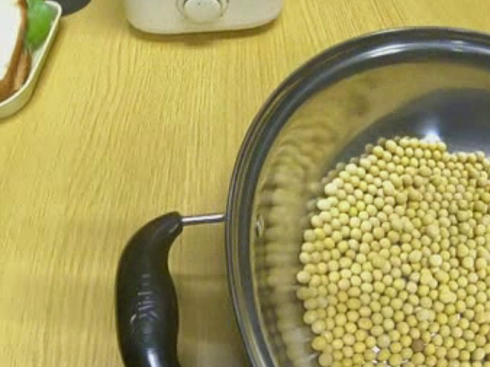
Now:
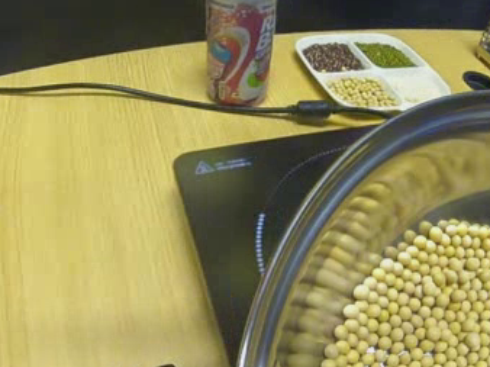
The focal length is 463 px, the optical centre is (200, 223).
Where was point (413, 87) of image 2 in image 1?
out of view
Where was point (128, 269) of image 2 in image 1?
out of view
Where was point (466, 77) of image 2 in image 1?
out of view
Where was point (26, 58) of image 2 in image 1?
out of view
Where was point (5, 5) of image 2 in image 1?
out of view
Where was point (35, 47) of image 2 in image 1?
out of view
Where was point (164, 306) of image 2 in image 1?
out of view
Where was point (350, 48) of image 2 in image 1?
out of view
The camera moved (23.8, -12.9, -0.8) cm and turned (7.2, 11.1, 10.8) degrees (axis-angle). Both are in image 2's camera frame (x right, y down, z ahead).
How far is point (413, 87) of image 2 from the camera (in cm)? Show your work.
Same point in image 1: out of view, so can't triangulate
Depth ≈ 44.0 cm
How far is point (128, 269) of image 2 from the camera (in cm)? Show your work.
Same point in image 1: out of view, so can't triangulate
Depth ≈ 33.7 cm
